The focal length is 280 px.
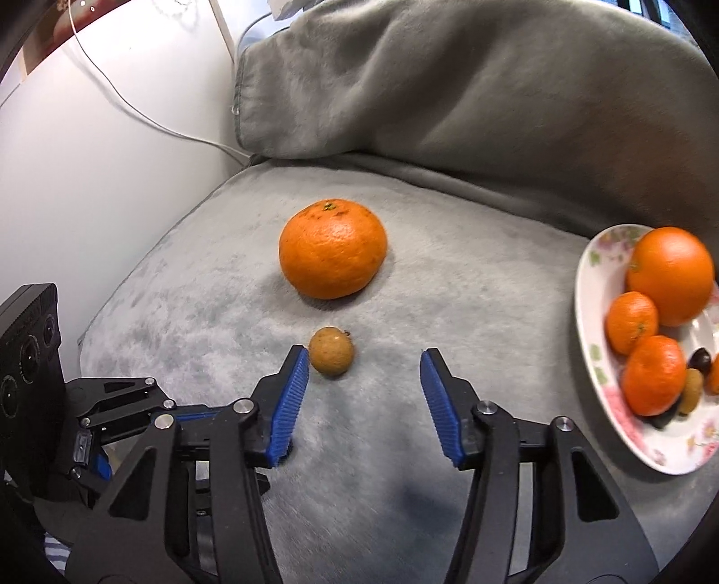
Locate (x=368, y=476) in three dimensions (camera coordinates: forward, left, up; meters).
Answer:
(0.115, -0.003, -0.097)

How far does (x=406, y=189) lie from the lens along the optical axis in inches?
10.07

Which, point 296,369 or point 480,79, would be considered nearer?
point 296,369

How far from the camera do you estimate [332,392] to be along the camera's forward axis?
15.1cm

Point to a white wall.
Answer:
(89,157)

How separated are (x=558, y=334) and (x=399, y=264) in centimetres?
12.0

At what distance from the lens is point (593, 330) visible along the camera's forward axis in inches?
4.27

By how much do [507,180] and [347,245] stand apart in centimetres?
15.5

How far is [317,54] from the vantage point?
0.688ft

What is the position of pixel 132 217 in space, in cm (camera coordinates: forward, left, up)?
(29.3, 33.7, 9.8)

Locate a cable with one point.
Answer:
[178, 134]

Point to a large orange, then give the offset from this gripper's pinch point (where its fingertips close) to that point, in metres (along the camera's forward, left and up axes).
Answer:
(333,250), offset (0.031, 0.018, 0.056)

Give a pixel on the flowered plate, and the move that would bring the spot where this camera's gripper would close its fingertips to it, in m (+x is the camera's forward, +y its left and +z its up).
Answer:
(589, 288), offset (-0.007, -0.133, 0.034)

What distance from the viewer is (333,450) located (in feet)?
0.42

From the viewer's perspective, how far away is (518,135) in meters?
0.16

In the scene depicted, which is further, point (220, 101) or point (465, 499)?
point (220, 101)

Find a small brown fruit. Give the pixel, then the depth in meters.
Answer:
(330, 352), 0.145 meters

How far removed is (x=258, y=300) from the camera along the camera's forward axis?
21.0 centimetres

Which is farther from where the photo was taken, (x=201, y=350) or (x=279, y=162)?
(x=279, y=162)

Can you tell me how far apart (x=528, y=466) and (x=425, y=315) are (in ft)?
0.36

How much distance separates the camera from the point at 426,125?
211 mm

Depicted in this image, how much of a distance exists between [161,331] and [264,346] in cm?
12.7
